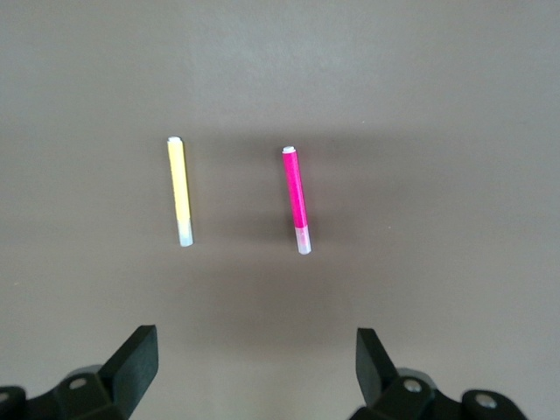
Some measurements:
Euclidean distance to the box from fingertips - Not found
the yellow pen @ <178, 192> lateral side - Left
